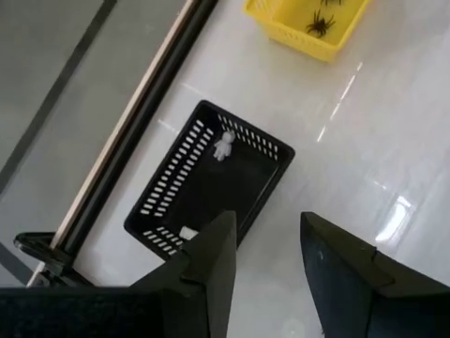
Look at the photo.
From the camera's view, is it false that the small black spider-like trinket near column 321, row 24 is to the right of the gripper?
=> no
Which side of the small black spider-like trinket near column 321, row 24 do I nudge, right or left, so it ends up farther from the middle of the image?
=> left
